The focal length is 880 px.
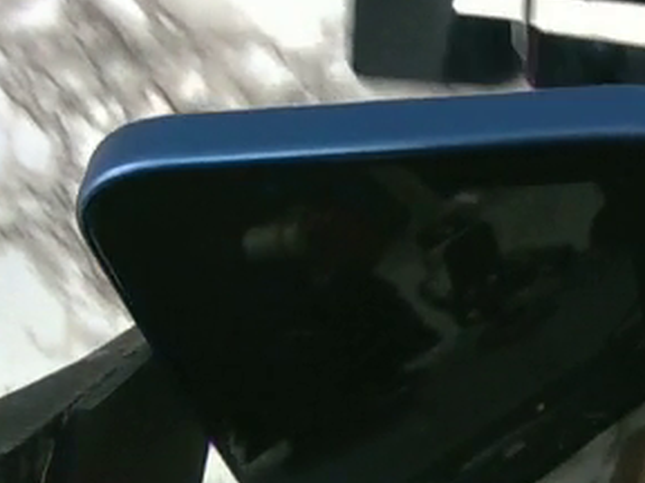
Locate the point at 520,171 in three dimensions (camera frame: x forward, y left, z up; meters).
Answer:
(0.092, -0.021, 0.007)

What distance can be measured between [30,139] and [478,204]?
0.39 m

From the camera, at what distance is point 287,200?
0.10 metres

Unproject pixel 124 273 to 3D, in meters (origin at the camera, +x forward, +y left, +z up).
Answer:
(0.107, 0.022, -0.004)

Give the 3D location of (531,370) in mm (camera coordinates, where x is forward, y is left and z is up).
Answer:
(119, -29, -18)

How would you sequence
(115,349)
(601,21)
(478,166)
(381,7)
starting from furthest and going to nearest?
1. (381,7)
2. (601,21)
3. (115,349)
4. (478,166)

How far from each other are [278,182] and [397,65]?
8.82 inches

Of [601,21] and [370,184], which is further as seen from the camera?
[601,21]

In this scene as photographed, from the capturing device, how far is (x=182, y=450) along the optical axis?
0.426 feet

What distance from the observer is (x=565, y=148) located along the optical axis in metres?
0.09

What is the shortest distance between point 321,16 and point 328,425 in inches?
9.12

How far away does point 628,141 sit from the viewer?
8.8 cm

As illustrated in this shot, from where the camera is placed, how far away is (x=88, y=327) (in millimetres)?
442

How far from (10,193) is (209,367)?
37.0cm

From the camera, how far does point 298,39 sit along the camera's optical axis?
0.34m

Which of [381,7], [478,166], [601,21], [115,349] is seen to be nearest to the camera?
[478,166]

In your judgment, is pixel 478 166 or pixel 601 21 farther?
pixel 601 21

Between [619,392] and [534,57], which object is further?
[534,57]

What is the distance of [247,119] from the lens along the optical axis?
0.10 metres

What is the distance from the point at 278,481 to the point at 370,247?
0.06 m

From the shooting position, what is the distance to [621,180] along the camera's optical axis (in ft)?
0.30

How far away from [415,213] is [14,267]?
0.41 metres

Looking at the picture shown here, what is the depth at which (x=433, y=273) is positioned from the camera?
10.5 centimetres
